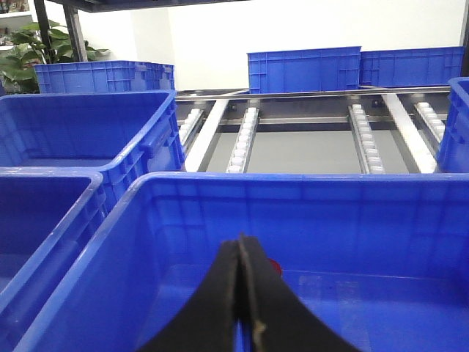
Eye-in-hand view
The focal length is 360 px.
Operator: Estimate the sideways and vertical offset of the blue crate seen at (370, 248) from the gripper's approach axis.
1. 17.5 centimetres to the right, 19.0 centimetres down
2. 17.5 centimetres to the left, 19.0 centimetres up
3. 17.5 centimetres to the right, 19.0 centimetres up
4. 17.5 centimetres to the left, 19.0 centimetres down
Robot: 1. 17.5 centimetres to the right, 19.0 centimetres down
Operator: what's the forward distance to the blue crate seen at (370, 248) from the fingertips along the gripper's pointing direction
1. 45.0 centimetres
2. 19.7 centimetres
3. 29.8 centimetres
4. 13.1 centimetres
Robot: 3. 29.8 centimetres
